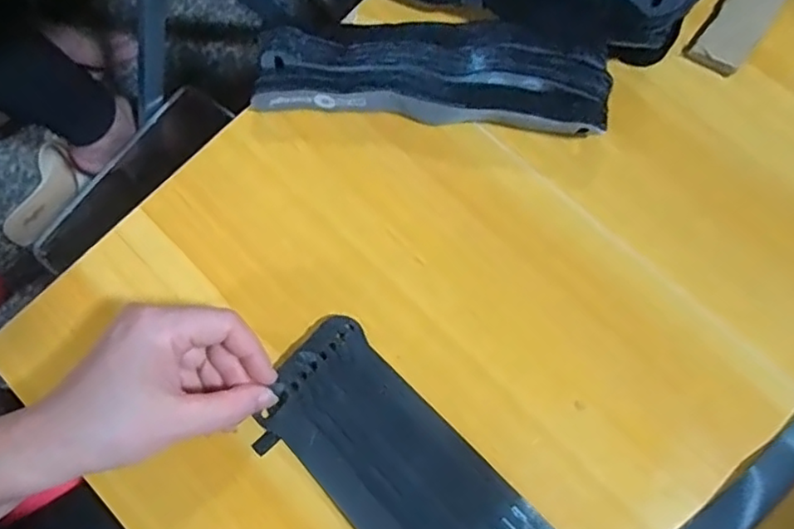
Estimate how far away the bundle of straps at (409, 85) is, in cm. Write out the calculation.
Edge pixels: (259, 55), (611, 85)
Actual size ~ 20.7 cm
Size in pixels = sqrt((611 - 259)**2 + (85 - 55)**2) = 353 px
Focal length ~ 620 px
Distance = focal length * actual size / size in pixels = 620 * 20.7 / 353 = 36.4 cm
